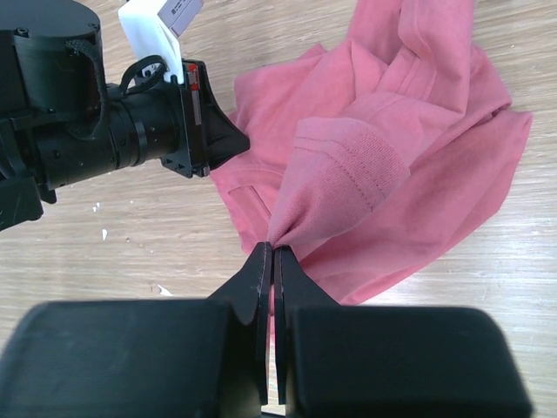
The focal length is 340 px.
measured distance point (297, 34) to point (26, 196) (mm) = 315
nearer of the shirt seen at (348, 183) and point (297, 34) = shirt seen at (348, 183)
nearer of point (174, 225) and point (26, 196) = point (26, 196)
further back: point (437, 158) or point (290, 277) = point (437, 158)
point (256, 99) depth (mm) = 373
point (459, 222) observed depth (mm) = 305
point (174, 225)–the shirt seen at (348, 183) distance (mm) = 349
